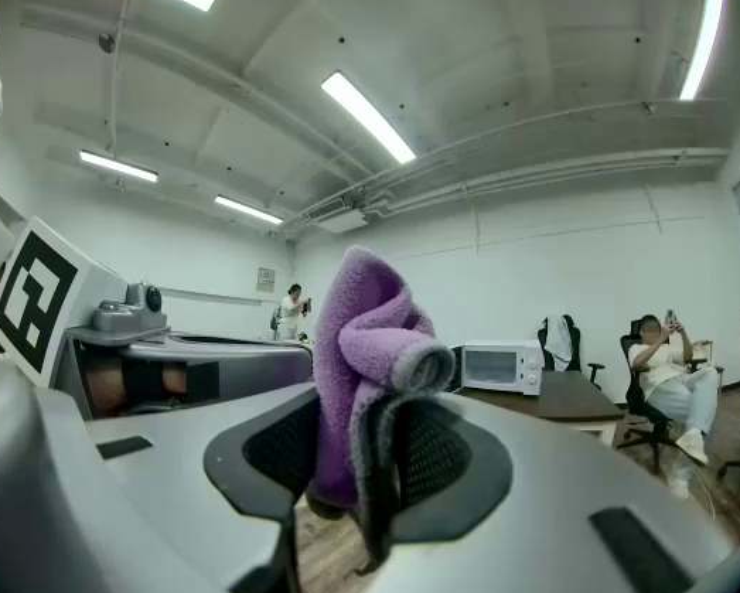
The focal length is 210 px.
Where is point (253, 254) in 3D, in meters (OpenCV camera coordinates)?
(-2.646, -0.938, 4.438)

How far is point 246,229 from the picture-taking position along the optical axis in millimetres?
4251

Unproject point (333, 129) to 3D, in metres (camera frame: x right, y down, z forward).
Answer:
(-0.487, -2.209, 2.332)

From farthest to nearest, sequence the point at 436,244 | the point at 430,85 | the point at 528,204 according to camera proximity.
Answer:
the point at 436,244 > the point at 528,204 > the point at 430,85

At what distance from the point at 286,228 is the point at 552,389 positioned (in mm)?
4980

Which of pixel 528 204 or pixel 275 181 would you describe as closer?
pixel 528 204

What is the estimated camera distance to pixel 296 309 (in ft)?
11.238

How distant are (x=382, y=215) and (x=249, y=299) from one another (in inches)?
134.31

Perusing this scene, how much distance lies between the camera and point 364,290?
0.333 feet

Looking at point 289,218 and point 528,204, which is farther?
point 289,218

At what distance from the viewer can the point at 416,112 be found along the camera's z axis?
2.127m

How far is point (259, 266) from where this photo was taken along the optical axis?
457.4 centimetres

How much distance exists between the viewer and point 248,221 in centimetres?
404.9

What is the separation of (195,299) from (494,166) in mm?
5555

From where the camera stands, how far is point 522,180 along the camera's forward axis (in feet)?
6.520

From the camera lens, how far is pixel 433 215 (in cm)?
314.8

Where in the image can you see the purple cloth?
(361, 333)

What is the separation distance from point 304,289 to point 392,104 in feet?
13.363
